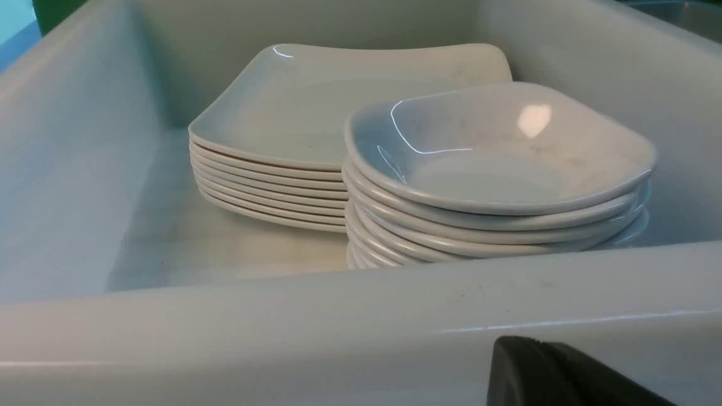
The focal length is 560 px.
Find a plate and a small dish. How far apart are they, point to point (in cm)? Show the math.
Plate: at (498, 149), depth: about 27.1 cm
Small dish: at (267, 177), depth: about 37.9 cm
Offset across the image: about 12.1 cm
Depth offset = 37.9 - 27.1 = 10.8 cm
Straight-line distance = sqrt(offset across the image^2 + depth offset^2) = sqrt(12.1^2 + 10.8^2) = 16.2 cm
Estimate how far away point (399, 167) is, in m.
0.261
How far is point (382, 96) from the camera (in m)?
0.480
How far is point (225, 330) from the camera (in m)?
0.135
